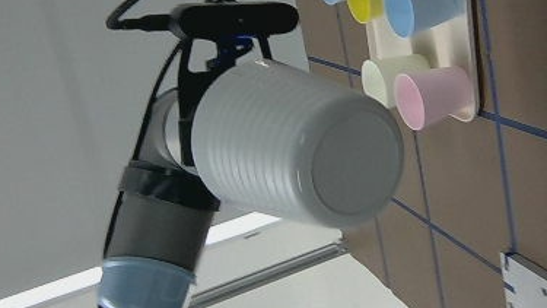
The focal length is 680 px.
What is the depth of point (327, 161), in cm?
34.8
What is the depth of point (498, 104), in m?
0.84
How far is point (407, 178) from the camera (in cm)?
116.4
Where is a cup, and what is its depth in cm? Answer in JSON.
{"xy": [419, 2], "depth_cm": 80.3}
